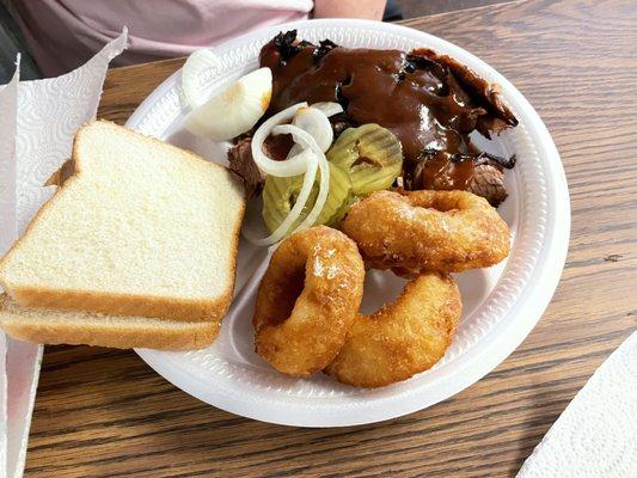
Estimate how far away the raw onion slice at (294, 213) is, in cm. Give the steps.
Endpoints: (324, 155), (255, 245)
Actual span ≈ 6.7 cm
Span in the image = √((324 - 255)² + (245 - 155)²) = 113 px
Focal length ≈ 570 px
Distance from the camera = focal length · actual span / span in the image = 570 · 6.7 / 113 = 33.8 cm
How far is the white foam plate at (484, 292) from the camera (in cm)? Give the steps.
Endpoints: (126, 123), (544, 123)
Actual span ≈ 23.6 cm
Span in the image = 544 - 126 = 418 px
Distance from the camera = focal length · actual span / span in the image = 570 · 23.6 / 418 = 32.2 cm
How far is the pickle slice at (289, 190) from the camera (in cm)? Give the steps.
Endpoints: (262, 204), (350, 191)
Actual span ≈ 5.3 cm
Span in the image = √((350 - 262)² + (204 - 191)²) = 89 px
Distance from the camera = focal length · actual span / span in the image = 570 · 5.3 / 89 = 33.9 cm
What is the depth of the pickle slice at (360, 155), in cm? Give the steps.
Endpoints: (326, 156), (403, 156)
Actual span ≈ 4.6 cm
Span in the image = 403 - 326 = 77 px
Distance from the camera = focal length · actual span / span in the image = 570 · 4.6 / 77 = 34.1 cm
